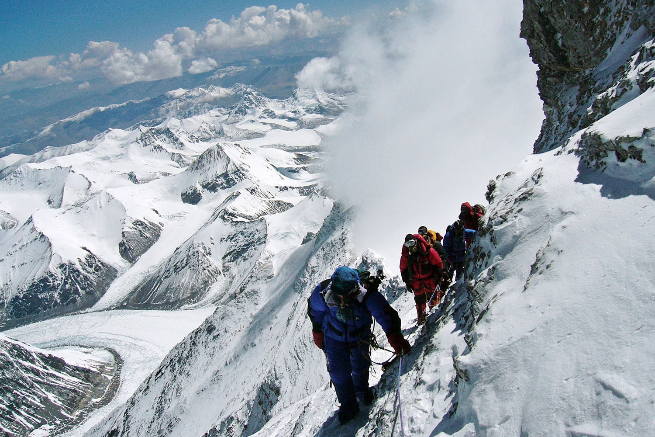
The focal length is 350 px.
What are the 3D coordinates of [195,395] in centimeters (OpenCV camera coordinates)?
(-1748, 2337, 4569)

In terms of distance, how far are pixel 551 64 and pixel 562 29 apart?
1.70 m

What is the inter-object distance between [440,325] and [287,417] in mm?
9464

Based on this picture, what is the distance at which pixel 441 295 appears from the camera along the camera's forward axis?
11875mm

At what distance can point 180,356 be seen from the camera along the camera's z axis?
57406mm

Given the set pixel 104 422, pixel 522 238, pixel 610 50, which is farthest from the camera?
pixel 104 422

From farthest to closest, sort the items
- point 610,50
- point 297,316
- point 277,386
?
point 297,316, point 277,386, point 610,50

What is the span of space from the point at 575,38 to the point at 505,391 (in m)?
14.8

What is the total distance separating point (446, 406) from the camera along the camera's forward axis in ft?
21.2

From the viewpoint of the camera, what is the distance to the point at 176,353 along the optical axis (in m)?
59.4

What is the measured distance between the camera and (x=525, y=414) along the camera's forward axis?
4656mm

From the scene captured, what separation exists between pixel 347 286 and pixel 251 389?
33096 mm

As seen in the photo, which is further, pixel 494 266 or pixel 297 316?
pixel 297 316

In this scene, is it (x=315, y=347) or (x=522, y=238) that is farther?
(x=315, y=347)

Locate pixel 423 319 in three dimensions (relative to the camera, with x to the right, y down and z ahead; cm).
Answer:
(321, 336, 1152)

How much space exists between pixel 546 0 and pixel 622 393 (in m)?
16.3

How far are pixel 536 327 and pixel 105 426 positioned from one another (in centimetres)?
8340

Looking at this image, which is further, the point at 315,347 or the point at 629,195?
the point at 315,347

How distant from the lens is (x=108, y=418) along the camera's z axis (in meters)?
69.3

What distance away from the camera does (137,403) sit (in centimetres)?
5700

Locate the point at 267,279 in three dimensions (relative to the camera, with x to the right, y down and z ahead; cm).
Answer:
(-1165, 1182, 6650)

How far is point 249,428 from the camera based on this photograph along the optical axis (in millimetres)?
27328

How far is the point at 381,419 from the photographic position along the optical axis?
7.77m
